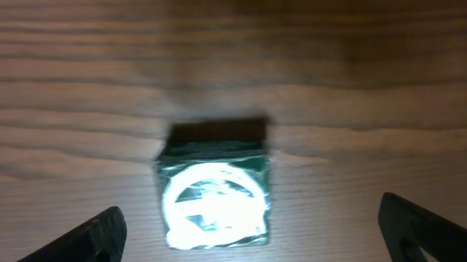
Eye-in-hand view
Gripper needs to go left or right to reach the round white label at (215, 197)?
Left
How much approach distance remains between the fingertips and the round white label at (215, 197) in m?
0.038 meters
